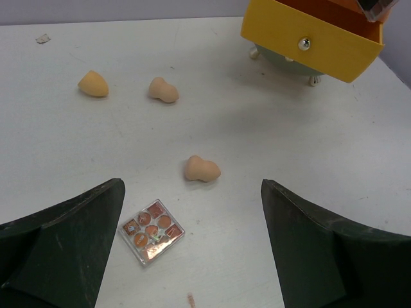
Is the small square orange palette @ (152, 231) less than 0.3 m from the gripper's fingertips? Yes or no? Yes.
